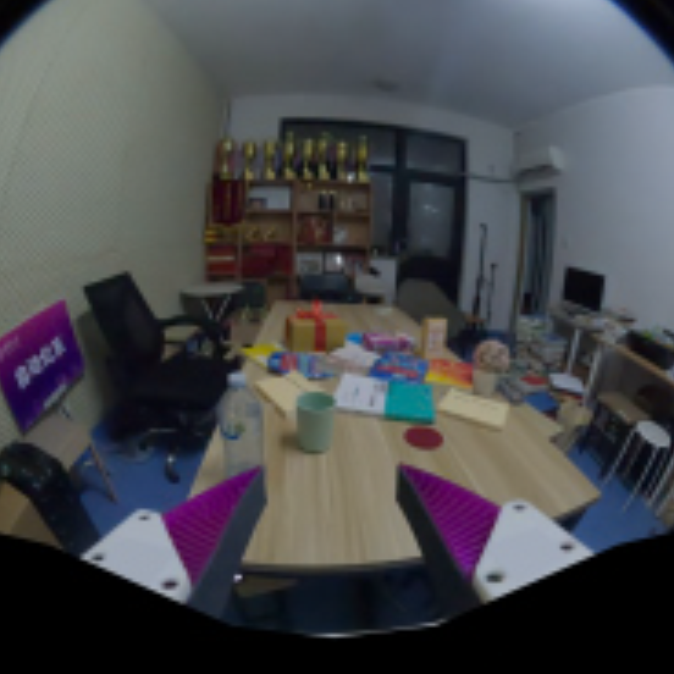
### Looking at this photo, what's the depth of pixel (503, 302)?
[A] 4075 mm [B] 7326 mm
[A] 4075 mm

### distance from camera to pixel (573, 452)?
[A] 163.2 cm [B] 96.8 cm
[A] 163.2 cm

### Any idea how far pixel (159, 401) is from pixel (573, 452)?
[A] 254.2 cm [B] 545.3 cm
[A] 254.2 cm

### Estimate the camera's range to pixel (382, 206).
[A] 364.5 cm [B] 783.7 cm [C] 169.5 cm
[A] 364.5 cm

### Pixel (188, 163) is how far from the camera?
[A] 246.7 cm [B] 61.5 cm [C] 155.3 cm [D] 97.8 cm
[A] 246.7 cm

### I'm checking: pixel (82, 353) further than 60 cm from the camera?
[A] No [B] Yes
[B] Yes

